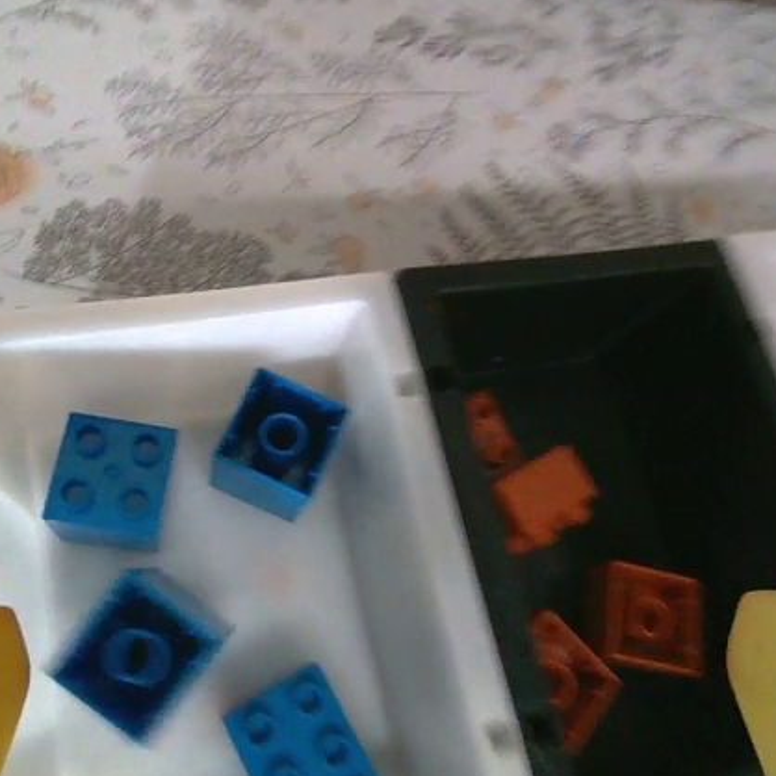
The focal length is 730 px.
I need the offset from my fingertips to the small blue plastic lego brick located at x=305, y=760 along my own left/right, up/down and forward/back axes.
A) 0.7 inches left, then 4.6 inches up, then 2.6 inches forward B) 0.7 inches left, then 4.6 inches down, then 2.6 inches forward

B

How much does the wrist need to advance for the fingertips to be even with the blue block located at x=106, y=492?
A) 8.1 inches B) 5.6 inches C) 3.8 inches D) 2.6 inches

C

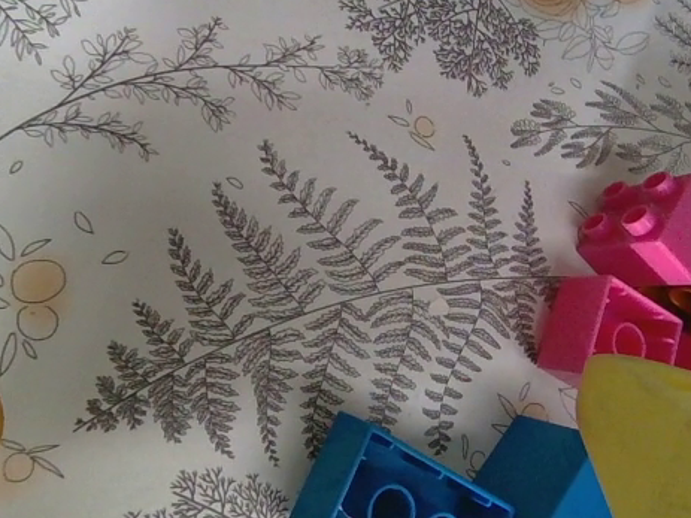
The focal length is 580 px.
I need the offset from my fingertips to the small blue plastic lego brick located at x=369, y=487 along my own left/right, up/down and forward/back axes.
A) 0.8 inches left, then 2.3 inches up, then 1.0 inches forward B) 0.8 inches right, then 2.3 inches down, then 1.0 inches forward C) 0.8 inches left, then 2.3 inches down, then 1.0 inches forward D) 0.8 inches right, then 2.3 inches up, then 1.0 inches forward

B

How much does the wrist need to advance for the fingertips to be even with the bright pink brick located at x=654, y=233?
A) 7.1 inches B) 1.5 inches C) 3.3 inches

C

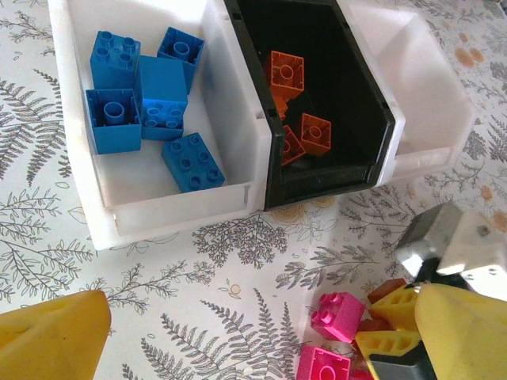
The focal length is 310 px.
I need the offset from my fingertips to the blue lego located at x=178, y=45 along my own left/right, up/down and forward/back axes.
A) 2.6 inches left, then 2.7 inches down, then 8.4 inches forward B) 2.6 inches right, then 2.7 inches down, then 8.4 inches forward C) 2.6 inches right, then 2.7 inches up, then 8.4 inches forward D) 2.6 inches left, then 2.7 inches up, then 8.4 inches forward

D

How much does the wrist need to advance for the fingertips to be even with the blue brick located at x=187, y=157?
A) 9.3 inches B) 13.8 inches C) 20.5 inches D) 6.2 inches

D

